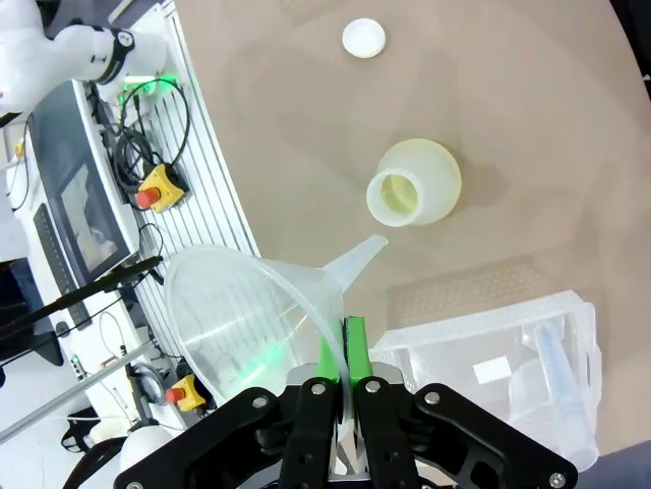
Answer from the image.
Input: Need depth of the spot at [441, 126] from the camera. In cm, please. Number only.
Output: 41.7
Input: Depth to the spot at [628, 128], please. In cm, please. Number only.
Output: 32.7
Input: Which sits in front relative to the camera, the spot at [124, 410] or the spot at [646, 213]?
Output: spot at [646, 213]
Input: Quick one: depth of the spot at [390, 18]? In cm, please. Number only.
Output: 39.6
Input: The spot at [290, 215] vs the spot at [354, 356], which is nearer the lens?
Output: spot at [354, 356]
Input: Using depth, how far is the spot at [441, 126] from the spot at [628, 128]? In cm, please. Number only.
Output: 24.7
